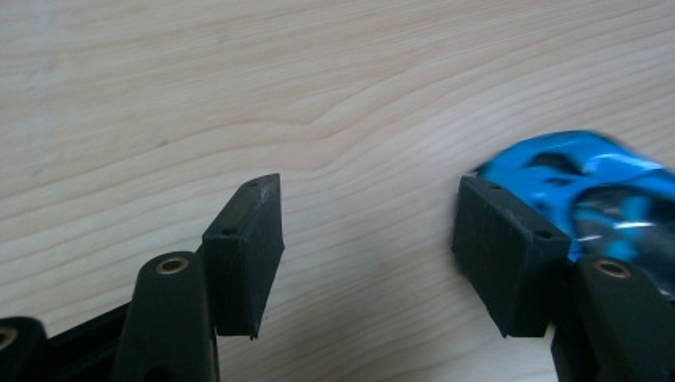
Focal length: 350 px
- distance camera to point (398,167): 14.9 centimetres.
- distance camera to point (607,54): 17.5 centimetres.
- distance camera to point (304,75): 17.4 centimetres.
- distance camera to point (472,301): 12.4 centimetres.
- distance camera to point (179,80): 17.5 centimetres.
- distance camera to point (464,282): 12.7 centimetres.
